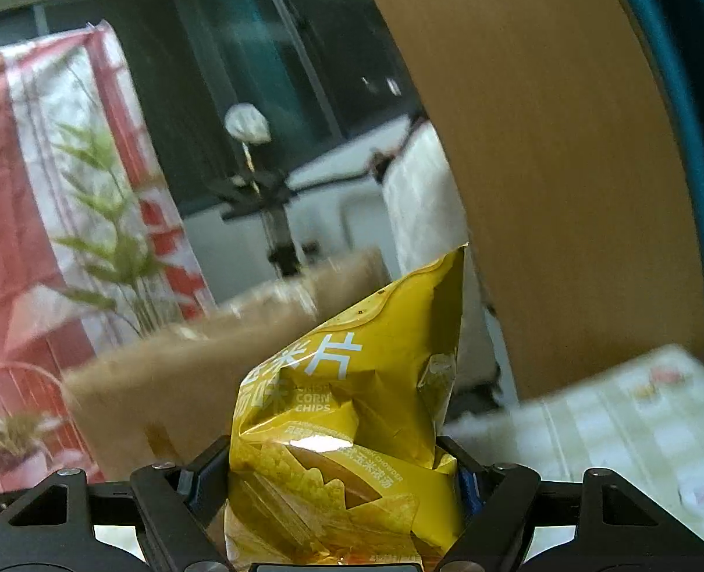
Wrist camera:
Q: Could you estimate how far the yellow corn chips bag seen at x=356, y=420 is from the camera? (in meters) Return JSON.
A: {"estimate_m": 0.108}
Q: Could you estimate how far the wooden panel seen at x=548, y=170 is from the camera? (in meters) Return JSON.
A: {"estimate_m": 0.525}
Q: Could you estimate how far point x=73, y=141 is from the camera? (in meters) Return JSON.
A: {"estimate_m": 1.056}
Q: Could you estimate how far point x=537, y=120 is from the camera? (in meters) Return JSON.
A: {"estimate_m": 0.509}
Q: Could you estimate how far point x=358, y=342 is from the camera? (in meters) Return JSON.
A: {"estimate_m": 0.118}
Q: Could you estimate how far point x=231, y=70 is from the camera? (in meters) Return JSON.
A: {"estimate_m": 1.880}
